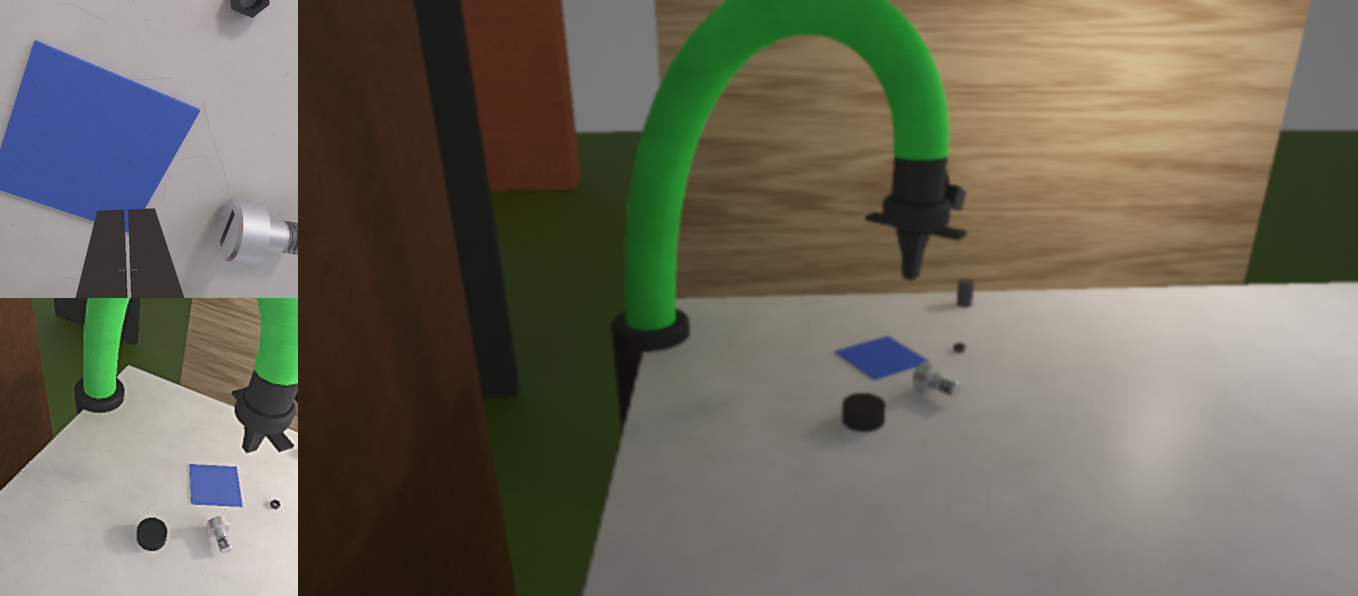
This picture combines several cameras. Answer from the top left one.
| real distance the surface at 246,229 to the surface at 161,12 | 4 inches |
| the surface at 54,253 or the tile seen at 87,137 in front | The tile seen at 87,137 |
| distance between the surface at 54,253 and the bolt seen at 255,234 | 4 inches |
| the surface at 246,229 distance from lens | 7 inches |
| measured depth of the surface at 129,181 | 7 inches |
